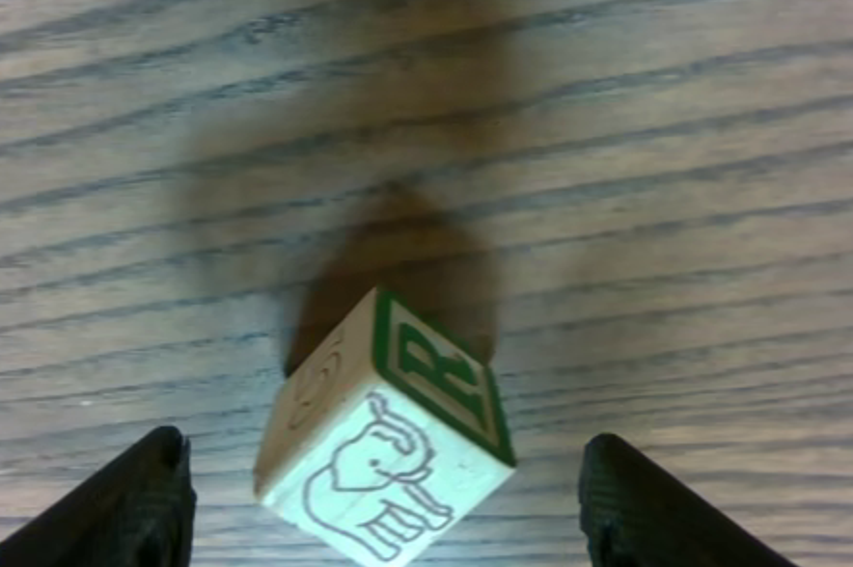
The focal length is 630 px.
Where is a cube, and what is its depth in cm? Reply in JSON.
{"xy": [388, 456], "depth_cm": 9.4}
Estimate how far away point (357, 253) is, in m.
0.114
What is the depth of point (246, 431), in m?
0.128
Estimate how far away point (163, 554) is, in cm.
8.4
